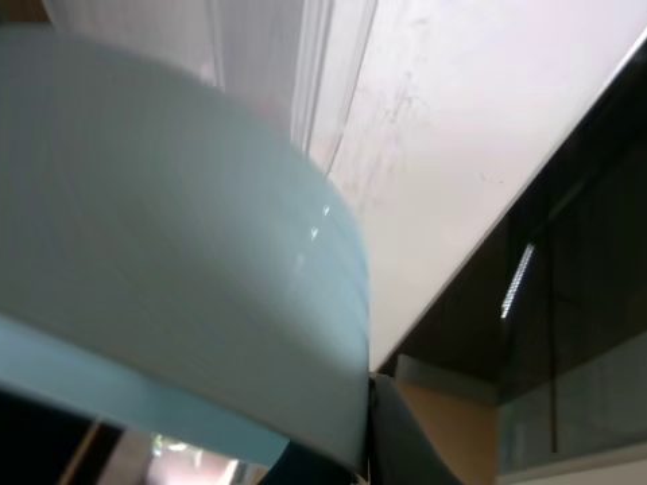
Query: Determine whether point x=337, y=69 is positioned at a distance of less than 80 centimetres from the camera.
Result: yes
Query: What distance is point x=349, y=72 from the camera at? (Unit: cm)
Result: 54.4 centimetres
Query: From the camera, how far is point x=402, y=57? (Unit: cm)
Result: 50.7 centimetres
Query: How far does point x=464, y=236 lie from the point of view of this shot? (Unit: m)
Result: 0.738 metres
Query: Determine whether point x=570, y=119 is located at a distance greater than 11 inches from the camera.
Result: yes
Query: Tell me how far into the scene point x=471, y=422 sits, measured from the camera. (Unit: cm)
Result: 132.1 centimetres
